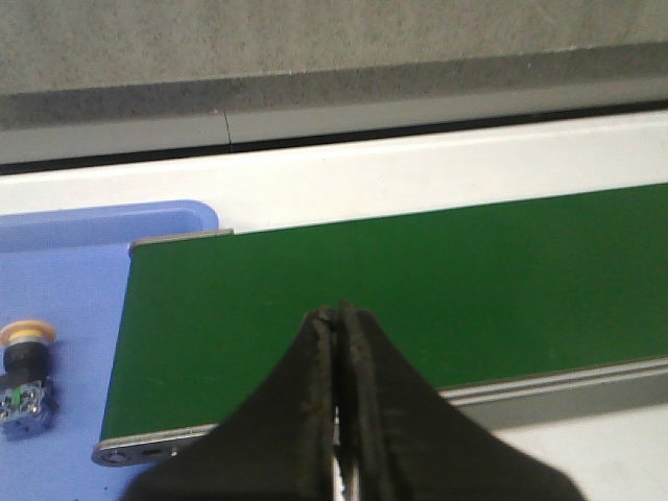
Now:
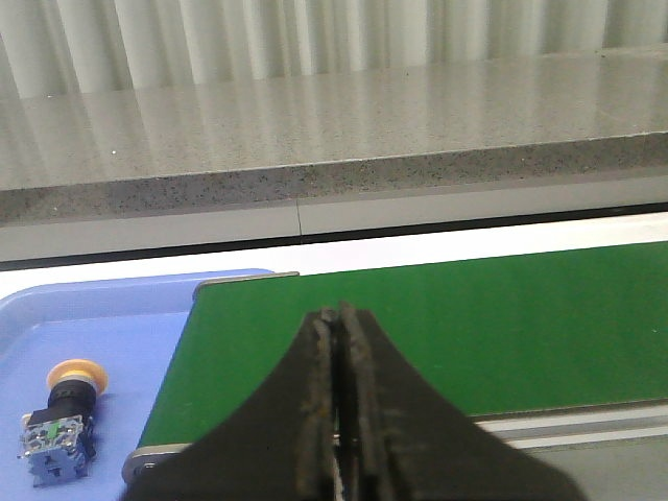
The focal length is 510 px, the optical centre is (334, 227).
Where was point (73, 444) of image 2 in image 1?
[38, 408]
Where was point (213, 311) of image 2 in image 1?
[153, 280]
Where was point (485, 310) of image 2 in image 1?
[405, 279]
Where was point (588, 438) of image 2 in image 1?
[474, 401]
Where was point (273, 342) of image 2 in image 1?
[215, 319]
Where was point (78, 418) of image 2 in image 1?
[38, 383]
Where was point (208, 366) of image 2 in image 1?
[156, 348]
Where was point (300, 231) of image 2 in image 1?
[229, 140]
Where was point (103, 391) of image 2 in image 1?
[53, 342]
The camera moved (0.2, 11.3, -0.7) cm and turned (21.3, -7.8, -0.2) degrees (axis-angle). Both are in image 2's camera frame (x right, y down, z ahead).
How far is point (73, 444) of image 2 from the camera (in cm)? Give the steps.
In image 1: (38, 408)
Lens distortion: small
Corrected for the turn = (38, 408) rotated by (-21.3, 7.8, 0.2) degrees = (69, 640)
Shift in y = 640 − 444 = 196 px
Pixels from centre = 640 − 227 = 413 px
Depth = (focal length × move down − pixels from centre × move ahead) ÷ shift = (510 × 11.3 − 413 × (-0.7)) ÷ 196 = (5763 − (-289.1)) ÷ 196 = 6052.1 ÷ 196 = 30.9 cm
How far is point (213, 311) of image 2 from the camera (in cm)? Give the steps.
In image 1: (153, 280)
Lens distortion: small
Corrected for the turn = (153, 280) rotated by (-21.3, 7.8, 0.2) degrees = (212, 482)
Shift in y = 482 − 311 = 171 px
Pixels from centre = 482 − 227 = 255 px
Depth = (focal length × move down − pixels from centre × move ahead) ÷ shift = (510 × 11.3 − 255 × (-0.7)) ÷ 171 = (5763 − (-178.5)) ÷ 171 = 5941.5 ÷ 171 = 34.7 cm
